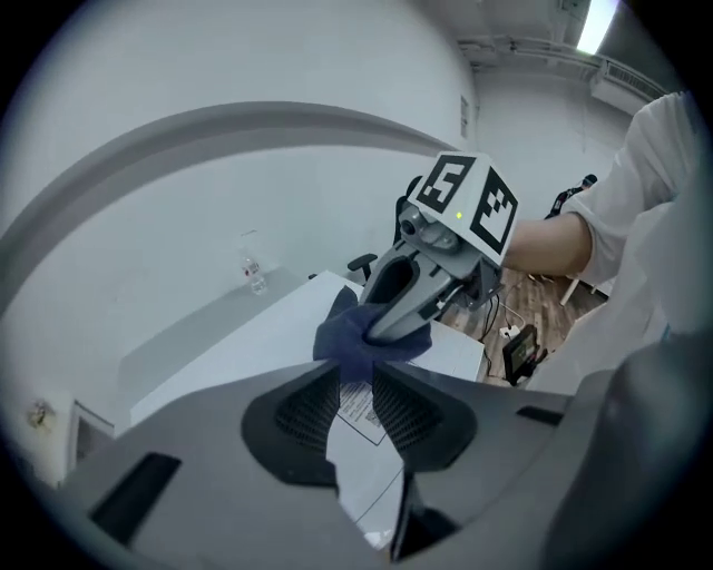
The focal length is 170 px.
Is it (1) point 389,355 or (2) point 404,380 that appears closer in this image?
(2) point 404,380

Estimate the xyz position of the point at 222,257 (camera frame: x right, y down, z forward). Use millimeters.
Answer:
(-596, -111, 628)

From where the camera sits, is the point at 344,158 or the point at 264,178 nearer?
the point at 264,178

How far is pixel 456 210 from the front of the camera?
0.10m

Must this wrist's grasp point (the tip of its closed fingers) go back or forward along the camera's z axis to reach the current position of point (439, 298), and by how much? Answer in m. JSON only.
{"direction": "forward", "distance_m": 0.037}

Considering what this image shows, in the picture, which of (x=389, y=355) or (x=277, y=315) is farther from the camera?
(x=277, y=315)

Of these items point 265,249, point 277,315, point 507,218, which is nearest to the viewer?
point 507,218

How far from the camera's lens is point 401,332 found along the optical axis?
154 mm

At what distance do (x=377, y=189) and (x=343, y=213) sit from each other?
1.114ft

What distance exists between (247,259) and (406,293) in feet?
2.15

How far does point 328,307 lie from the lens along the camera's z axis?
0.818 ft

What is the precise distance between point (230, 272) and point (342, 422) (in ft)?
2.68

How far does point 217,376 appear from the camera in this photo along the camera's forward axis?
0.16 meters

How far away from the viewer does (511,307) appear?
1449mm

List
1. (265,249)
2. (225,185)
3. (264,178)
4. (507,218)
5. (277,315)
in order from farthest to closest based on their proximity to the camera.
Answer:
1. (265,249)
2. (264,178)
3. (225,185)
4. (277,315)
5. (507,218)

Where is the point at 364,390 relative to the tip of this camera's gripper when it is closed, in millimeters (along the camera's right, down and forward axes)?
(0, 53, 39)

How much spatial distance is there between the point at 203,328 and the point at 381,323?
0.76 metres

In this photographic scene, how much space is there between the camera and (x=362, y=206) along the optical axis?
42.78 inches

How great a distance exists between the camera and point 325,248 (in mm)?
1024

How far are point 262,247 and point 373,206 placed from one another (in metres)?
0.81

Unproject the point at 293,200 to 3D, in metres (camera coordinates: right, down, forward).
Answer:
(-0.312, -0.407, 0.759)

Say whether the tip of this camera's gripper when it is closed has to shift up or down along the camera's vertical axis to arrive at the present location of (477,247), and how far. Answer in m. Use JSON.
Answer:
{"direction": "up", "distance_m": 0.079}

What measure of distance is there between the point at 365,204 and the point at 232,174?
0.82 meters

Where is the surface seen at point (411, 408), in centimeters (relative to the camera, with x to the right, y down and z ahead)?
(2.7, 6.1, 6.8)

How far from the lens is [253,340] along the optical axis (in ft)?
0.67

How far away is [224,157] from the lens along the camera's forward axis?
0.47 metres

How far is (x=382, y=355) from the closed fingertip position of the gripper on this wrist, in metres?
0.04
